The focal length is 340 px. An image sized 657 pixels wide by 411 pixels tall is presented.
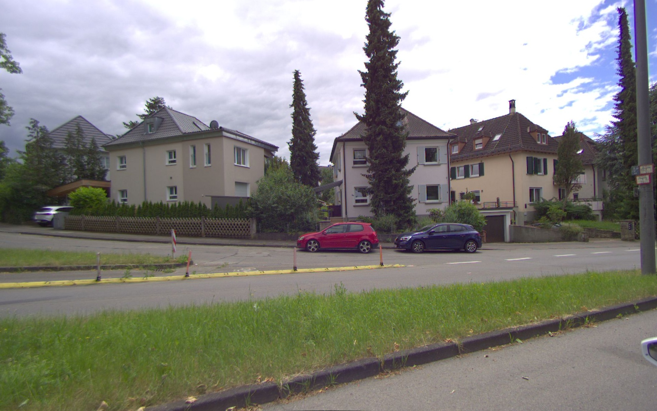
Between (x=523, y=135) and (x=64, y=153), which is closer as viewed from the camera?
(x=64, y=153)

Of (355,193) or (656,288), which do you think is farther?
(355,193)

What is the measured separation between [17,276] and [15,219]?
2599 centimetres

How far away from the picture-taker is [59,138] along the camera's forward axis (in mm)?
33989

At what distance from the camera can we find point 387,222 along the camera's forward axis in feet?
67.6

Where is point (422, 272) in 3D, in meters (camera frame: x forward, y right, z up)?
(9.46, 2.57, -1.74)

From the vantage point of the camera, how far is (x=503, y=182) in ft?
109

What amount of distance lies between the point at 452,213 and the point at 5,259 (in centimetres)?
2018

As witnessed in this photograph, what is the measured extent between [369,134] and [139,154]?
1951 centimetres

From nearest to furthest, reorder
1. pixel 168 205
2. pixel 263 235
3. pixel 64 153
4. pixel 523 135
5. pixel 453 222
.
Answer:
1. pixel 453 222
2. pixel 263 235
3. pixel 168 205
4. pixel 64 153
5. pixel 523 135

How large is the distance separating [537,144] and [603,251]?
72.1 ft

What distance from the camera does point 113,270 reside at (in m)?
9.68

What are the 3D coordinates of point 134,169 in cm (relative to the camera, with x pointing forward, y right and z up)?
(2866, -1674, 316)

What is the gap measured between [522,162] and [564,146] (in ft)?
12.5

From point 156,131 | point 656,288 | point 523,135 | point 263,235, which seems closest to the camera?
point 656,288

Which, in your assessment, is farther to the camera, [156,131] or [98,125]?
[98,125]

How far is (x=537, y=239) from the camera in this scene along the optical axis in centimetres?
2070

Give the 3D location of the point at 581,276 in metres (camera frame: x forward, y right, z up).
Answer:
(6.62, 4.92, -1.29)

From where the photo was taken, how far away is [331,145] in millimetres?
28448

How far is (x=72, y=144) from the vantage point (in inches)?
1251

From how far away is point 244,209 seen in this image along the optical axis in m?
21.1

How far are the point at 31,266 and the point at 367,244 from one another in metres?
12.6

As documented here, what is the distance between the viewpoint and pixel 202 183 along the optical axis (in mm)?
26228
